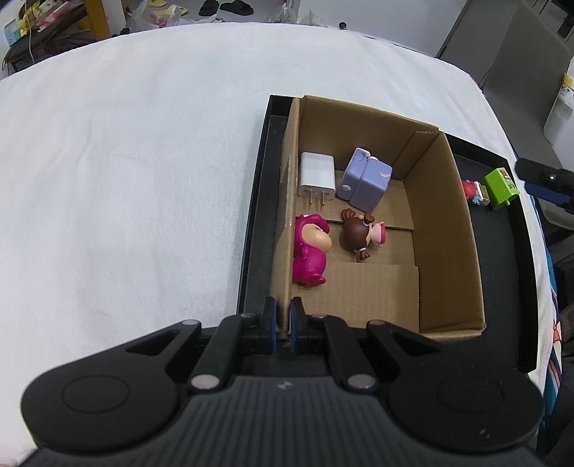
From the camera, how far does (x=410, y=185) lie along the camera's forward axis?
0.29 metres

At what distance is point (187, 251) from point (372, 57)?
529 millimetres

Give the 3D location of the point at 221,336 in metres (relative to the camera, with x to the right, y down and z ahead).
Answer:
(-0.019, 0.033, 0.081)

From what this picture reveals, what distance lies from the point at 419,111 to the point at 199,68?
15.88 inches

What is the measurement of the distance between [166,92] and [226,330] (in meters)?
0.42

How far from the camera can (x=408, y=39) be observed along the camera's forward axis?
162.2 centimetres

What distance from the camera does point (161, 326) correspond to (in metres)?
0.24

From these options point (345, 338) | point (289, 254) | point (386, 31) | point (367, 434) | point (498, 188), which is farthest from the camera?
point (386, 31)

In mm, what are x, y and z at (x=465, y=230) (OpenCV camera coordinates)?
(162, -6, 195)

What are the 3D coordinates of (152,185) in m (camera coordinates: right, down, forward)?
(-0.159, -0.063, 0.299)

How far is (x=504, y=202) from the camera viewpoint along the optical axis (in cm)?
29.5

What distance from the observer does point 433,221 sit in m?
0.24

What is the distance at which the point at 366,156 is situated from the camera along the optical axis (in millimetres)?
264

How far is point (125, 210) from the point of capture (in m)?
0.28

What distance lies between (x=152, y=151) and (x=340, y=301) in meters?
0.30

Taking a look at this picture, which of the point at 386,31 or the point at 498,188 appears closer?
the point at 498,188

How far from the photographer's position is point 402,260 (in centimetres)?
27.1

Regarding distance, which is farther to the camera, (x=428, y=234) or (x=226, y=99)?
(x=226, y=99)

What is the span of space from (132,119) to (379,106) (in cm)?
39.9

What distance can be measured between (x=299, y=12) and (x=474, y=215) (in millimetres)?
1900

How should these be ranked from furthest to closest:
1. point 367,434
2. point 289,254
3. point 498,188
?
point 498,188
point 289,254
point 367,434

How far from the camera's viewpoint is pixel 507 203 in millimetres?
295
